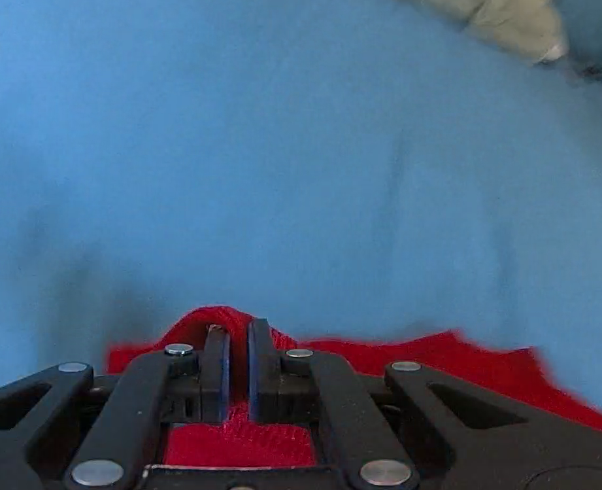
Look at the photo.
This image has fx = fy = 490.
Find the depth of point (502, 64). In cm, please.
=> 77.9 centimetres.
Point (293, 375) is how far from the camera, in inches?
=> 4.2 inches.
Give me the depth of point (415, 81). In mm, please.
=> 588 millimetres.
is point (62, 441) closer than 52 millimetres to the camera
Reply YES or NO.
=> NO.
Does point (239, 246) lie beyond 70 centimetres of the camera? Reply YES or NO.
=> NO.
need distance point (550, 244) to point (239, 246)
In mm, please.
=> 312 millimetres.
